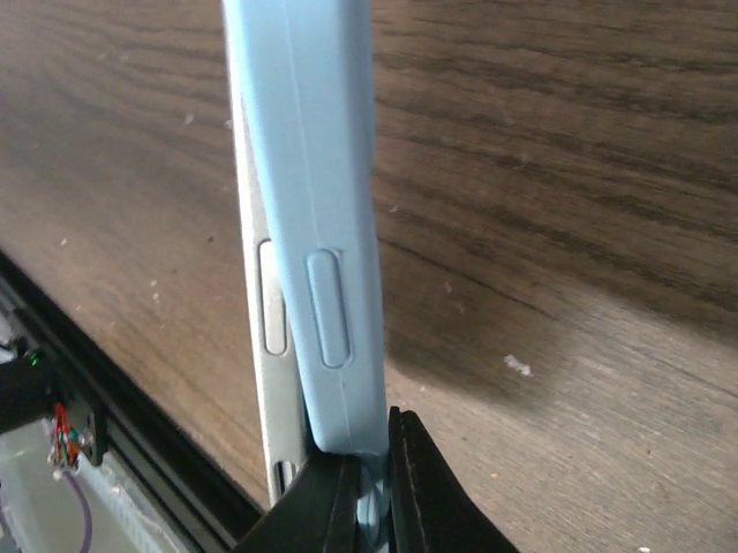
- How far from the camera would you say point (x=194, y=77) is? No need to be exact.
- The depth is 21 cm.
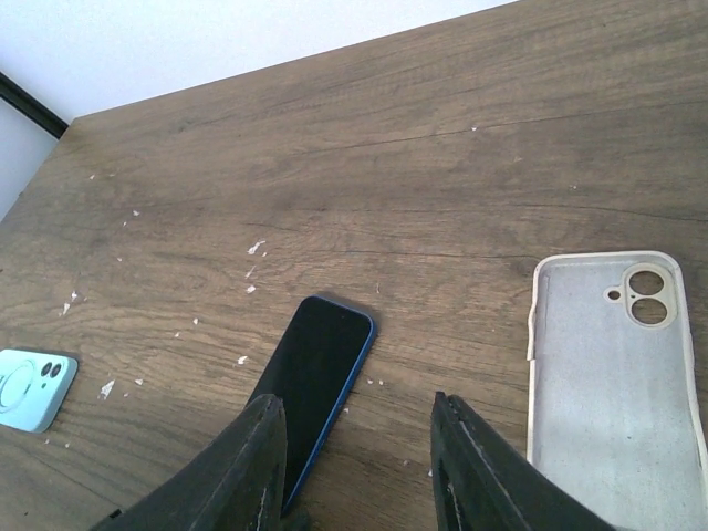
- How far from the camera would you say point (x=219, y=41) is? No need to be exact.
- The depth is 57 cm.
